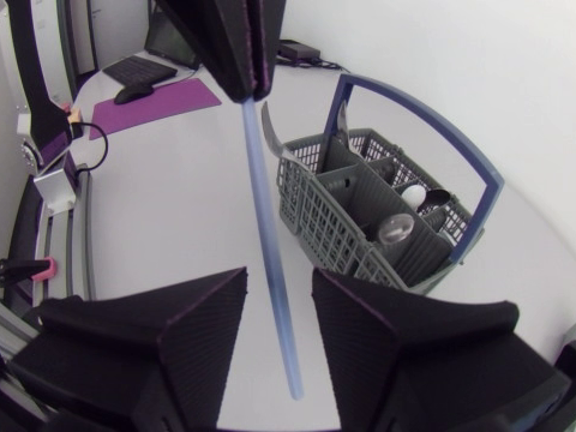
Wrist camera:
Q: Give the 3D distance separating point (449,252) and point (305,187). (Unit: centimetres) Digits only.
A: 16.5
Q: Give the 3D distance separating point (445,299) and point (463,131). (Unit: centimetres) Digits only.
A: 54.9
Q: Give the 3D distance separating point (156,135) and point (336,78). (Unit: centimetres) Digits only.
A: 65.6
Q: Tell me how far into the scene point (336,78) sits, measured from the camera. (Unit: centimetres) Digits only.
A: 87.2
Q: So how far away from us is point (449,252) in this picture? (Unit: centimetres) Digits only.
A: 22.3
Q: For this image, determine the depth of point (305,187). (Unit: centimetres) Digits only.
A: 29.7
